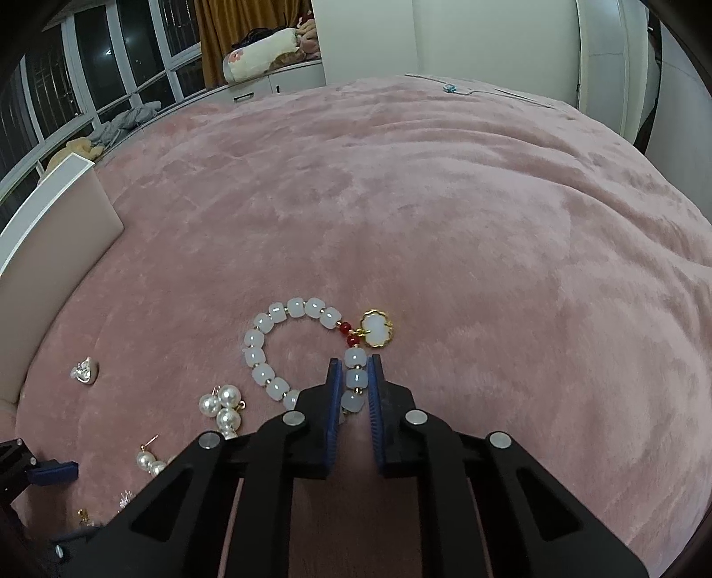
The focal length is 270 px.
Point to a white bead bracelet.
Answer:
(259, 353)

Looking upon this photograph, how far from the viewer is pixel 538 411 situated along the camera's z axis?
0.292 ft

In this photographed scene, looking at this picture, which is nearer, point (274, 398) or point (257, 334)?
point (274, 398)

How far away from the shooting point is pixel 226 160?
27.8 centimetres

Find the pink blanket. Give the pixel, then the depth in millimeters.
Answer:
(445,200), 179 millimeters

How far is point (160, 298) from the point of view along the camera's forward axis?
15.4cm

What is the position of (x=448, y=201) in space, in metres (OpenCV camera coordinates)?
(0.065, -0.067, 0.178)

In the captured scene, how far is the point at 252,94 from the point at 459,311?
1.66m

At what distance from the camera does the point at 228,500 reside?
2.14 inches

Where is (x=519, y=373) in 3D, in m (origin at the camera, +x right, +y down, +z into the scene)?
(0.072, 0.034, 0.101)

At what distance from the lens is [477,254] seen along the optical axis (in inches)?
5.74

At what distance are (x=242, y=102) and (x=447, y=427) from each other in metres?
0.78

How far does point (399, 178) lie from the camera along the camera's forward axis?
0.20 metres

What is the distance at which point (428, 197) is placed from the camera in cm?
18.4

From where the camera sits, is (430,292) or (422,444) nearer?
(422,444)

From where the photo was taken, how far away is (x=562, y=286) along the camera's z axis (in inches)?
4.79

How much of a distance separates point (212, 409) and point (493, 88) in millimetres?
679

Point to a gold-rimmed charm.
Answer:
(376, 328)

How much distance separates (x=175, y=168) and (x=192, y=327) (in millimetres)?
286

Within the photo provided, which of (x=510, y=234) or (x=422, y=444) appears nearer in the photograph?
(x=422, y=444)
